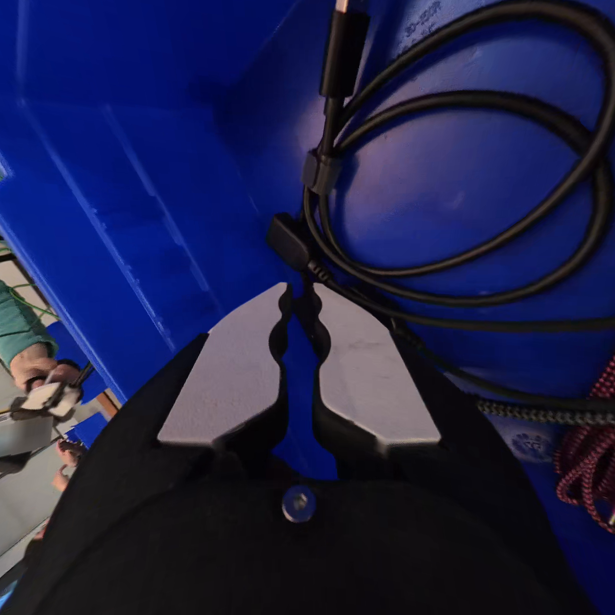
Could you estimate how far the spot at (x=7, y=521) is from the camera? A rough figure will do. 303 centimeters
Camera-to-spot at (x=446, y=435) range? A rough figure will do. 6 centimeters
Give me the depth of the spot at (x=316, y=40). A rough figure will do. 11 centimeters
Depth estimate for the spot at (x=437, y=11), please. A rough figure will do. 9 centimeters
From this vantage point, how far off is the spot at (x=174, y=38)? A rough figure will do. 10 centimeters
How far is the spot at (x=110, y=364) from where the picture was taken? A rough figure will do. 10 centimeters
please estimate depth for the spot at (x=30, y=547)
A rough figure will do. 242 centimeters
